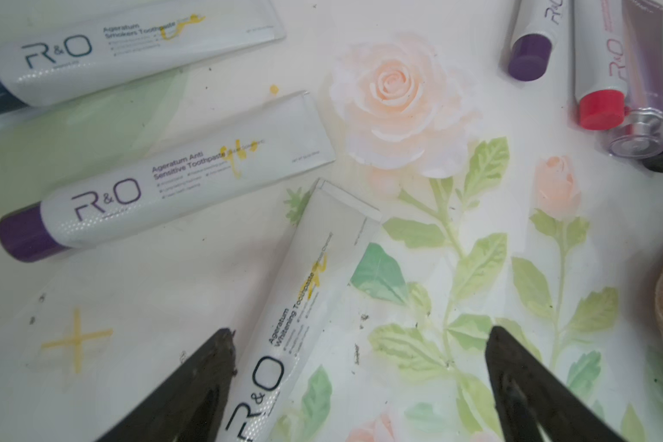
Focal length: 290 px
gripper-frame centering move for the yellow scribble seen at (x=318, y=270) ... 2.9 centimetres left; 3.2 centimetres down.
